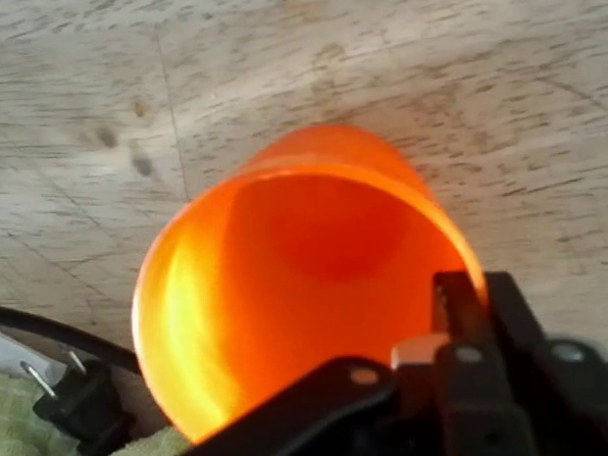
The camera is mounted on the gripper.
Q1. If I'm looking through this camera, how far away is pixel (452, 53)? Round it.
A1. About 22 centimeters

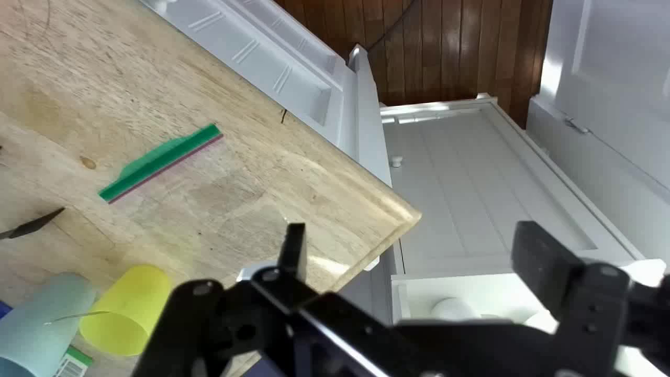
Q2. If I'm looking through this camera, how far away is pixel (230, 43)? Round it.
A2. About 48 centimeters

